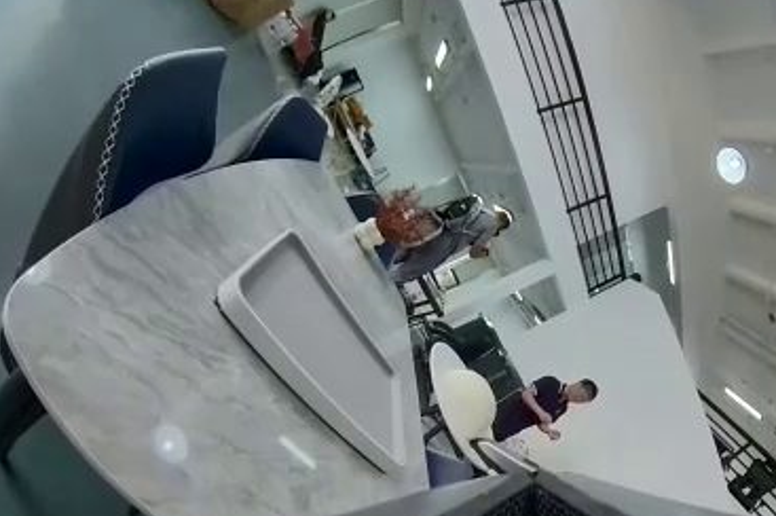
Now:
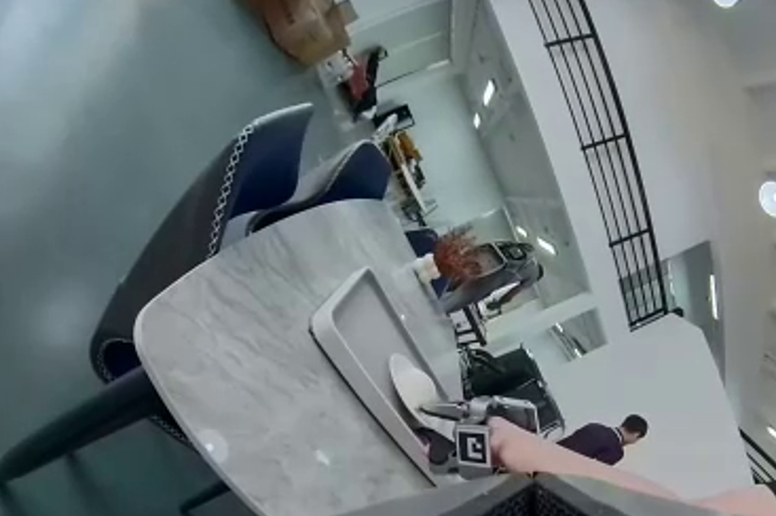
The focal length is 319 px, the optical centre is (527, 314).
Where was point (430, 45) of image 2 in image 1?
[380, 5]
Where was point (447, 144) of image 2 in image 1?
[398, 109]
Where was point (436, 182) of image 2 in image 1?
[387, 150]
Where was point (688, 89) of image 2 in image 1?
[648, 54]
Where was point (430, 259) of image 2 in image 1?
[372, 223]
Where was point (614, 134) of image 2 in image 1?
[571, 97]
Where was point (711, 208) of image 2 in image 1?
[669, 174]
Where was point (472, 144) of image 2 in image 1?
[425, 109]
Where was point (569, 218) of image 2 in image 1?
[526, 184]
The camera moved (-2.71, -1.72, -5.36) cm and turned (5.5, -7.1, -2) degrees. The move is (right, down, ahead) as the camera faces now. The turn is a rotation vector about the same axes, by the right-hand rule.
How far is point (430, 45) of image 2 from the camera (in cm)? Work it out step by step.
Match in image 1: (380, 5)
Lens distortion: too large to triangulate
Depth ≈ 476.2 cm
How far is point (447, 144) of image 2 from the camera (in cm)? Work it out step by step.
Match in image 1: (398, 109)
Lens distortion: too large to triangulate
Depth ≈ 608.5 cm
